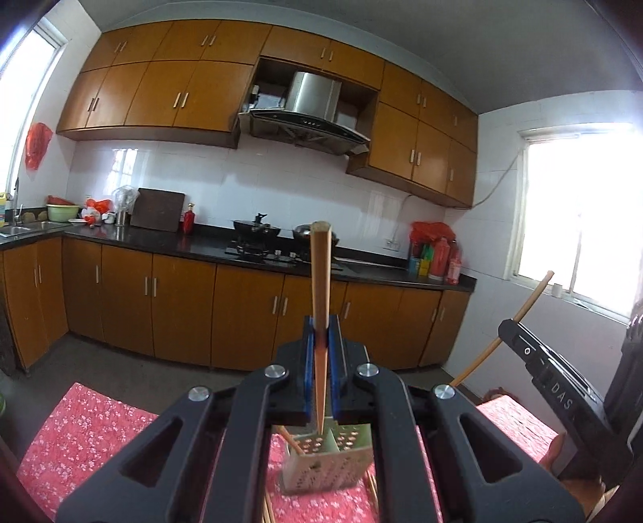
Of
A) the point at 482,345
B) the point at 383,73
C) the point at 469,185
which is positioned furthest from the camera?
the point at 469,185

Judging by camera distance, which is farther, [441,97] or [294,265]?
[441,97]

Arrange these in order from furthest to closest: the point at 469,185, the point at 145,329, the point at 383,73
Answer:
1. the point at 469,185
2. the point at 383,73
3. the point at 145,329

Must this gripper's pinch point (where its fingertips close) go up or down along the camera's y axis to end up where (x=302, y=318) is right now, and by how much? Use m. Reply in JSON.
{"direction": "down", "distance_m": 0.295}

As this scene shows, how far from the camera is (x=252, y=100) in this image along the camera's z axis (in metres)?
1.548

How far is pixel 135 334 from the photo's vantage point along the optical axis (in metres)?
1.172

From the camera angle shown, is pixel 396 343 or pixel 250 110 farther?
pixel 396 343

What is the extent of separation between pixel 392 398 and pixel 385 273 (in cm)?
178.2

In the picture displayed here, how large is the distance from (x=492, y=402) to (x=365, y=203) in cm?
176.6

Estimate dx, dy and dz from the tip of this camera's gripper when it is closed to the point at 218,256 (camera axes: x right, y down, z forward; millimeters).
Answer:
(-551, -69, 1124)

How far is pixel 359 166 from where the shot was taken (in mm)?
1724

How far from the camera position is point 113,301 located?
1094mm

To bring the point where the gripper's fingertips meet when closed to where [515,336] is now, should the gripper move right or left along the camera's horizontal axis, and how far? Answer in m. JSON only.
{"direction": "right", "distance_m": 0.164}

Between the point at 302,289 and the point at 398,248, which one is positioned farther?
the point at 398,248

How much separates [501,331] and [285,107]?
5.735 ft

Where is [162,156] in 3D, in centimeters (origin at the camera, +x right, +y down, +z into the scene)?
(-124.0, -83.3, 151.2)

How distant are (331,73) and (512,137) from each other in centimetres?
159.2

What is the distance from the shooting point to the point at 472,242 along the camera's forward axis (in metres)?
1.897

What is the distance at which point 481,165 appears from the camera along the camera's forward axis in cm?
180.6

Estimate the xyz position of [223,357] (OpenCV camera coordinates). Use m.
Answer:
(-0.599, 0.578, 1.360)

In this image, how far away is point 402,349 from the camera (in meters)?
1.720

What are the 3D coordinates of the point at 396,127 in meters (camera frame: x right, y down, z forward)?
(0.566, -1.004, 1.582)

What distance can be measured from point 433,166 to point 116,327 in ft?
8.392

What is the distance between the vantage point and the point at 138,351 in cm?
119.3

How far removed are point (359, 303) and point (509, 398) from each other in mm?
1065

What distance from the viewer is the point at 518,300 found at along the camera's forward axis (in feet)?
4.509

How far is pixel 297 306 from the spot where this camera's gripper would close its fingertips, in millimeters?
1316
